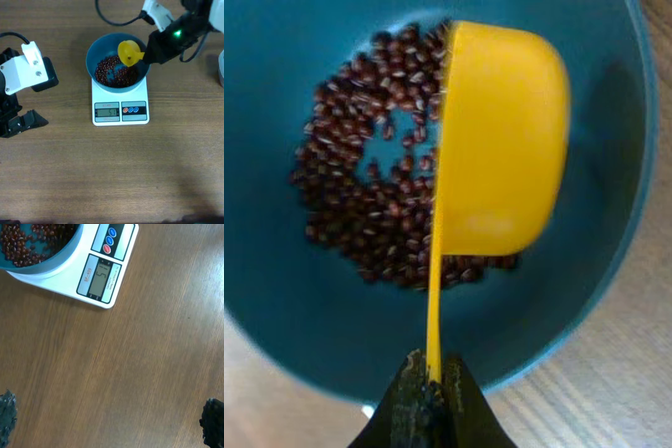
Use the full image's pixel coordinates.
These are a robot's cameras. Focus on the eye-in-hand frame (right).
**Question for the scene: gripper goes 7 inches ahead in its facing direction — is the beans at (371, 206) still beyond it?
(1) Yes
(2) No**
2

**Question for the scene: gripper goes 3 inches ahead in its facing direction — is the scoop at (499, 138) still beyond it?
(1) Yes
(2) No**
2

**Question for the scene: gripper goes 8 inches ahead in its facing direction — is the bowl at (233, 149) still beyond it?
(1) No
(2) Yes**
1

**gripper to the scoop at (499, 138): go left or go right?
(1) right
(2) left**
1

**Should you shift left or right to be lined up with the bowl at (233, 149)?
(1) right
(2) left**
2

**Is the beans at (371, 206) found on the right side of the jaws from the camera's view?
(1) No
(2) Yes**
1

